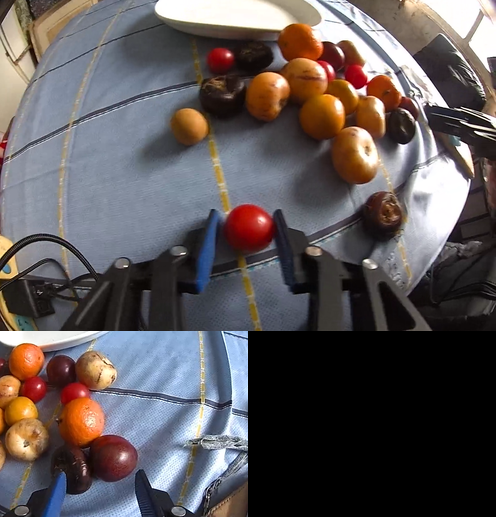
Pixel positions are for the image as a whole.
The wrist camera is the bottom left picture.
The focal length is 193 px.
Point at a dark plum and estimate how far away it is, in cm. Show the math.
Position in the image: (113, 457)
Edge pixels: (106, 434), (119, 480)
Size in pixels = √((119 - 106)² + (480 - 434)²) = 48 px
Physical size ≈ 3.8 cm
Depth = focal length × physical size / size in pixels = 193 × 3.8 / 48 = 15.3 cm
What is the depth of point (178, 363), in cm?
22.4
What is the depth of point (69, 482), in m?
0.149
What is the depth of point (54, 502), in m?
0.091
